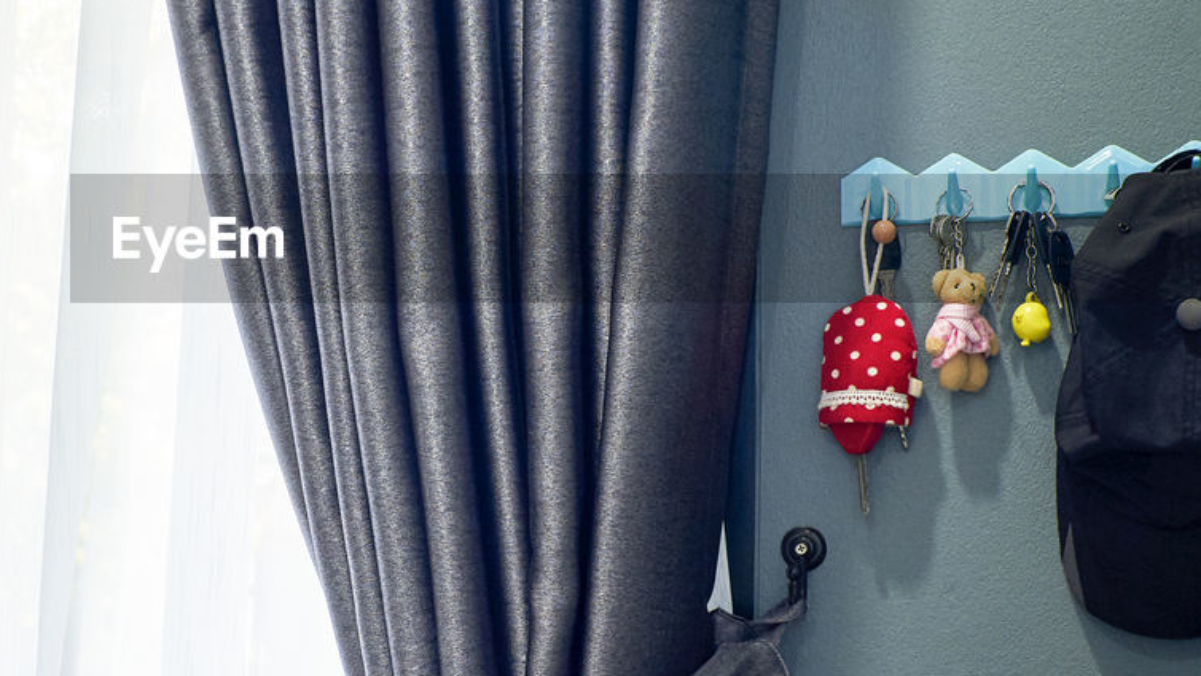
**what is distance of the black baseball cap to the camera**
37.0 inches

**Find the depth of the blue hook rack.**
40.0 inches

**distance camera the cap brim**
38.0 inches

